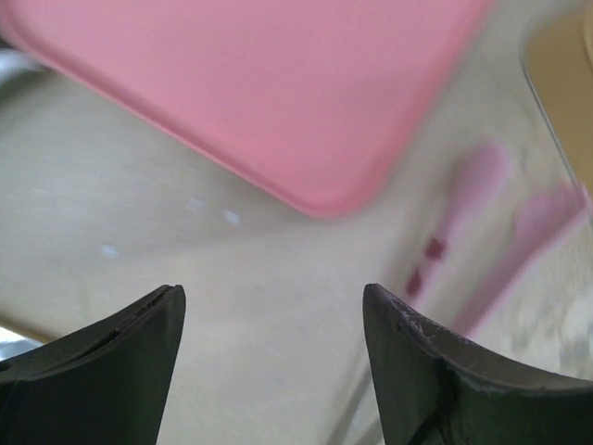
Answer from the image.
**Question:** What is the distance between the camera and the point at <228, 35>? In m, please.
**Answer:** 0.218

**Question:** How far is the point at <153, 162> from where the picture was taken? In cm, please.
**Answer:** 22.2

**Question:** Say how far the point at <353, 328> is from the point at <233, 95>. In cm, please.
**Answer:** 16.0

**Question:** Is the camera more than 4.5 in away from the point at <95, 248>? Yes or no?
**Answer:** Yes

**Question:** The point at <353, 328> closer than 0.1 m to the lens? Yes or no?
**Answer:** No

